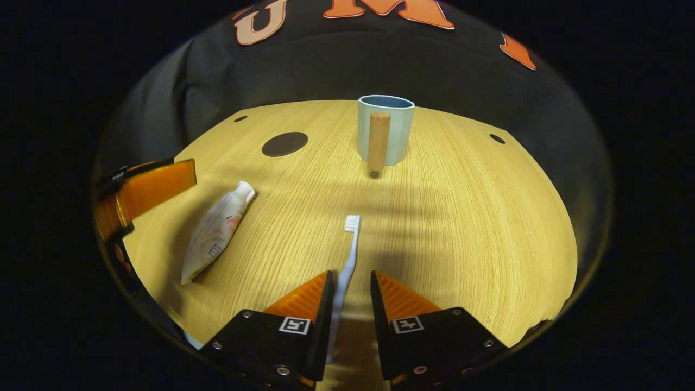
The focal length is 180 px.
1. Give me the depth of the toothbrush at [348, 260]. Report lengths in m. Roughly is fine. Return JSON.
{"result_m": 0.15}
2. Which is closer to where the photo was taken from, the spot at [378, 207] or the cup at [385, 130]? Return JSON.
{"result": "cup at [385, 130]"}
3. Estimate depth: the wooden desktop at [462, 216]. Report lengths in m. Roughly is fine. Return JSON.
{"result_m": 0.18}
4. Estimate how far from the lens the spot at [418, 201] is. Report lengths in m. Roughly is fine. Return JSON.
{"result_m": 0.20}
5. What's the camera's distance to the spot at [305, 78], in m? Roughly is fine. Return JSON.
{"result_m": 0.42}
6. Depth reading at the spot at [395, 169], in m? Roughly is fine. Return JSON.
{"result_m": 0.24}
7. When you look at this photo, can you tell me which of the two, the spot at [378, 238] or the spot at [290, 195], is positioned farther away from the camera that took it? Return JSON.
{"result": "spot at [290, 195]"}
